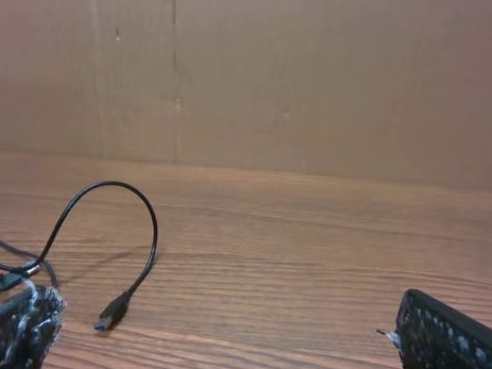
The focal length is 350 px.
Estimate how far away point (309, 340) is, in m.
0.304
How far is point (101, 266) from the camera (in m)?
0.385
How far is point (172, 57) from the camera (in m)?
0.579
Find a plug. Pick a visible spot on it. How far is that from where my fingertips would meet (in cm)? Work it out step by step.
Where the fingertips would meet: pixel (231, 305), depth ≈ 9.5 cm
Plug: pixel (113, 313), depth ≈ 32.0 cm
Forward = object depth - fingertip depth = 32.0 - 9.5 = 22.5 cm
Right of the fingertips ≈ -11.0 cm
Down from the fingertips ≈ 9.0 cm
Straight-line distance = √(forward² + right² + down²) = √(22.5² + (-11.0)² + 9.0²) = 26.6 cm
